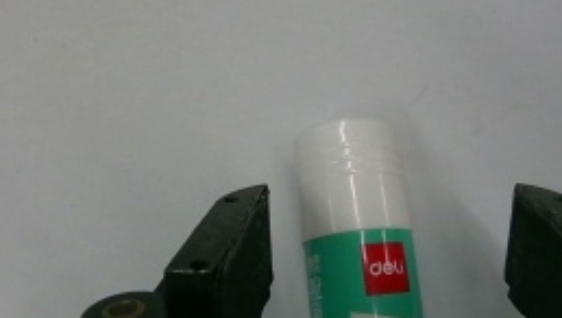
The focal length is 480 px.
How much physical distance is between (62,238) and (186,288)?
0.078 meters

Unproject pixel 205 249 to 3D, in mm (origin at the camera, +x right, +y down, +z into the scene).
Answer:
(-11, 14, 75)

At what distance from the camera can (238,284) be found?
75 mm

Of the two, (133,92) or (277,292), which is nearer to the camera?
(277,292)

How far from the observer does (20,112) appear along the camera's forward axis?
0.147 meters

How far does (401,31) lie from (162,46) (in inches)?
2.77

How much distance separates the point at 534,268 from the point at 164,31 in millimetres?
120

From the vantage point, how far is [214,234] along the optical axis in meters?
0.080

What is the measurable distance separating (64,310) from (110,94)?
6.0 cm

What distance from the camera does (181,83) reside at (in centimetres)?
14.2

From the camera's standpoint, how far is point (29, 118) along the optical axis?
14.6 centimetres

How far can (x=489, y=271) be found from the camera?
113 millimetres

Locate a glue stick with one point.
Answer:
(362, 286)

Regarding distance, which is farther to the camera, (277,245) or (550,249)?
(277,245)

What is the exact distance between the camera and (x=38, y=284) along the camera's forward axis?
0.428ft

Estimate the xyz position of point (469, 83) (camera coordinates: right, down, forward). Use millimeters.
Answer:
(54, -21, 130)

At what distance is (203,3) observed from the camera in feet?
0.492

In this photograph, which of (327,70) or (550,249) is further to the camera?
(327,70)
